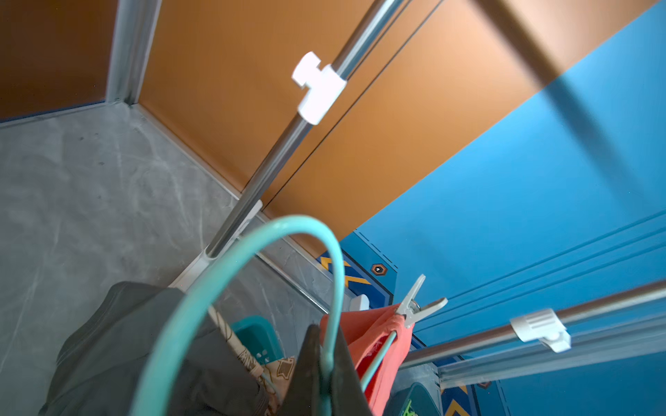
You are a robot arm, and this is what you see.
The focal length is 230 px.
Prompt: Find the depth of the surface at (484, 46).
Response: The surface at (484, 46) sits about 36.2 centimetres away.

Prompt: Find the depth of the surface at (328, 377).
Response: The surface at (328, 377) sits about 7.0 centimetres away.

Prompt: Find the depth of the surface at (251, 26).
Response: The surface at (251, 26) sits about 42.8 centimetres away.

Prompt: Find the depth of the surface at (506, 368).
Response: The surface at (506, 368) sits about 66.8 centimetres away.

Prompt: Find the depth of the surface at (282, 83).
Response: The surface at (282, 83) sits about 46.4 centimetres away.

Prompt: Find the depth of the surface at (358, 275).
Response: The surface at (358, 275) sits about 68.8 centimetres away.

